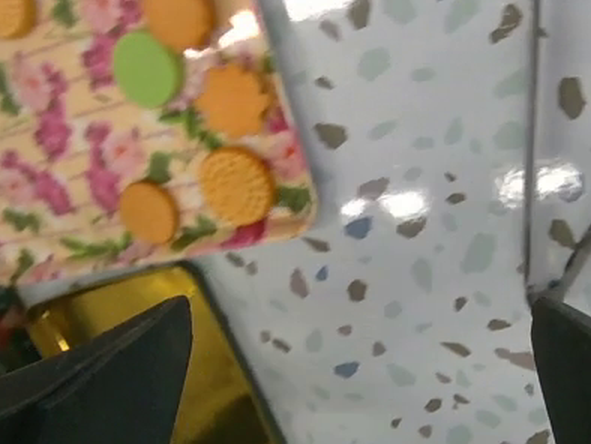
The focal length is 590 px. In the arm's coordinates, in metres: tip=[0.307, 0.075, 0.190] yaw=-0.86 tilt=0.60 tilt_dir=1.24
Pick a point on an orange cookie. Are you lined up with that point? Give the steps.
Orange cookie: pixel (236, 179)
Where the gripper would land if lowered vertically: (478, 156)
Gap right in the picture ~ -0.137 m
Gap up in the picture ~ -0.019 m
Picture right, in the arm's axes = (cos(yaw), sin(yaw)) = (cos(-0.86), sin(-0.86)) = (0.652, -0.758)
Picture up, in the arm's axes = (-sin(yaw), cos(yaw)) = (0.758, 0.652)
Move = gap right * picture right + gap up * picture up = -0.137 * (0.652, -0.758) + (-0.019) * (0.758, 0.652) = (-0.104, 0.091) m
Goal = tip + move = (0.307, 0.075) + (-0.104, 0.091) = (0.203, 0.166) m
Distance to move = sqrt((-0.104)**2 + 0.091**2) = 0.138 m
Lined up (within 0.02 m)? 0.138 >= 0.02, so no
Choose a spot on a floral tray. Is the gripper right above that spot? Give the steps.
Floral tray: pixel (32, 141)
Where the gripper would land if lowered vertically: (478, 156)
Gap right in the picture ~ -0.301 m
Gap up in the picture ~ -0.009 m (as if seen from straight overhead; perspective puts the point's pixel above the landing spot)
Picture right, in the arm's axes = (cos(yaw), sin(yaw)) = (cos(-0.86), sin(-0.86)) = (0.652, -0.758)
Picture up, in the arm's axes = (-sin(yaw), cos(yaw)) = (0.758, 0.652)
Move = gap right * picture right + gap up * picture up = -0.301 * (0.652, -0.758) + (-0.009) * (0.758, 0.652) = (-0.203, 0.222) m
Goal = tip + move = (0.307, 0.075) + (-0.203, 0.222) = (0.104, 0.297) m
Distance to move = sqrt((-0.203)**2 + 0.222**2) = 0.301 m
Lined up (within 0.02 m)? 0.301 >= 0.02, so no
